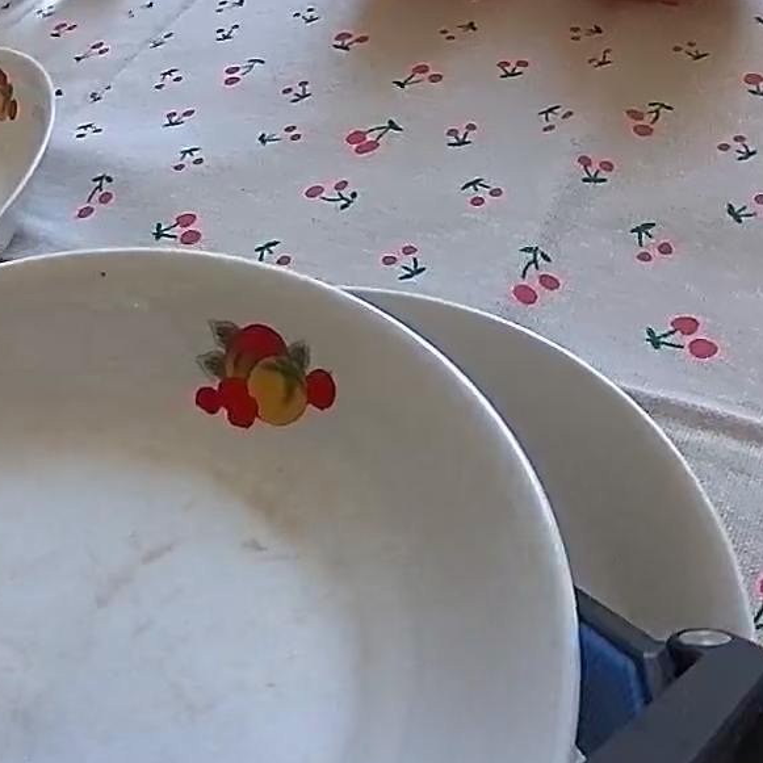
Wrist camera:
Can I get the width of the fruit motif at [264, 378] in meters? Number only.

0.016

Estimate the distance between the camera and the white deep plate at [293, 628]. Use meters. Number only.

0.149

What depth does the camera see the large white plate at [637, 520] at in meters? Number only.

0.143

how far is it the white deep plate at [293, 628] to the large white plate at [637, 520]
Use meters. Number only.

0.057

